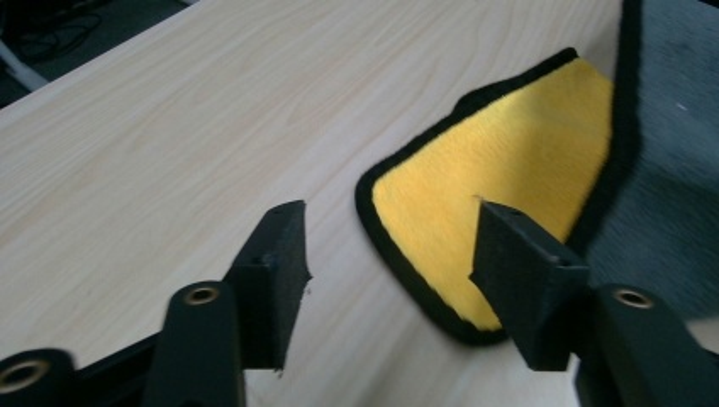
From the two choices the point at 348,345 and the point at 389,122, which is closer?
the point at 348,345

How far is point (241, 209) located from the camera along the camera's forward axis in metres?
0.19

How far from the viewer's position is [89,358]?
15.3 centimetres

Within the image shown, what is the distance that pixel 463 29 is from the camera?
11.09 inches

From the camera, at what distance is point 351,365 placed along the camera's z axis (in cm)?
14.7

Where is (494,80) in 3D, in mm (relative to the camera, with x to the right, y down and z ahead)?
(91, -81, 244)

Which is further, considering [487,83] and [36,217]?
[487,83]

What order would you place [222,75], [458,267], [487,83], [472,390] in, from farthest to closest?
[222,75] > [487,83] > [458,267] > [472,390]

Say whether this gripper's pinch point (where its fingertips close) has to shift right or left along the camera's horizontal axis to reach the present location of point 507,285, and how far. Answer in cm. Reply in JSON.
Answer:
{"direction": "right", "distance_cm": 2.6}

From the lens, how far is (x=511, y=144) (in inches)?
8.13

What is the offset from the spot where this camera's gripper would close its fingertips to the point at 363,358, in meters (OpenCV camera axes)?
(-0.008, 0.056, 0.036)

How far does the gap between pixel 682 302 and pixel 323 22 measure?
0.949 ft

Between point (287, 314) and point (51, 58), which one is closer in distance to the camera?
point (287, 314)

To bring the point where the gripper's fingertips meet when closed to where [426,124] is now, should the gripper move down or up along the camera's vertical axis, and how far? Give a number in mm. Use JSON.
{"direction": "up", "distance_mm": 54}

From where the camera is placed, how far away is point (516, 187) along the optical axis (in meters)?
0.19

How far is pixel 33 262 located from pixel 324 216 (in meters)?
0.15

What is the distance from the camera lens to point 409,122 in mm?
225

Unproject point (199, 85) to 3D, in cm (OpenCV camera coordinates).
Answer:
(-11.2, -8.3, 25.9)

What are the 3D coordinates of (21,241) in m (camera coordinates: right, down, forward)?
(-0.175, 0.020, 0.190)

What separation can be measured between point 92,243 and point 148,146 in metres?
0.07

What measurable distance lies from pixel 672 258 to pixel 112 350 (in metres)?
0.25

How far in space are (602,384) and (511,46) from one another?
25.8cm

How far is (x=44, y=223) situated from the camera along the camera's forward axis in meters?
0.20

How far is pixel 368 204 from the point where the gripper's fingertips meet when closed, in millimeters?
79

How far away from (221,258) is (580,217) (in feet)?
0.57

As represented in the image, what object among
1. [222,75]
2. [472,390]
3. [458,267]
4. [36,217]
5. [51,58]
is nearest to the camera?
[472,390]

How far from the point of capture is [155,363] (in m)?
0.05
